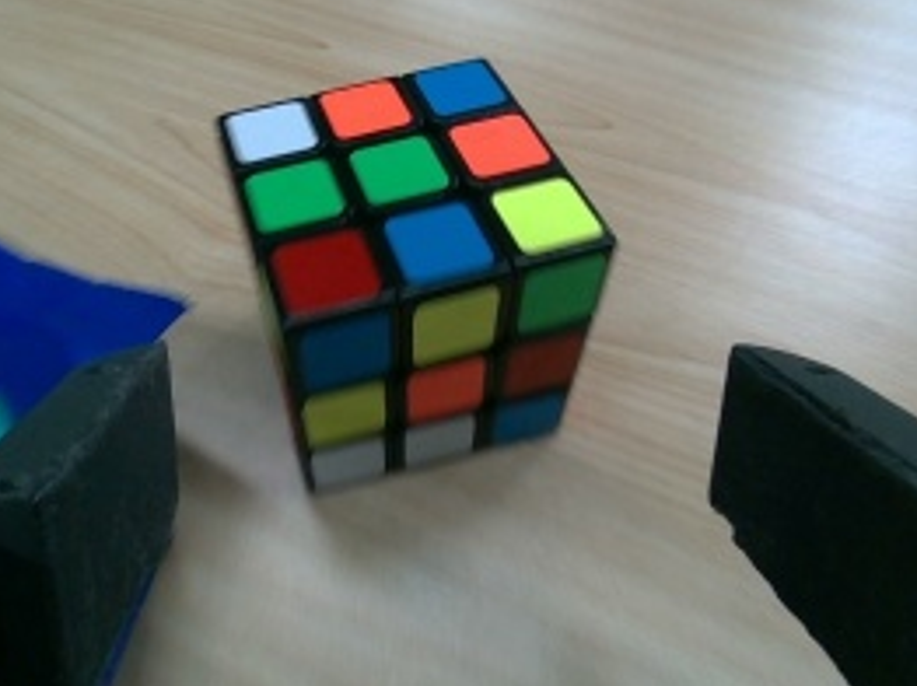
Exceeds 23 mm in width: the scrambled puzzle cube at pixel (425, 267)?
yes

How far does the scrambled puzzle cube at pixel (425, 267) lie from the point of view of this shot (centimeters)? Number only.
11.8

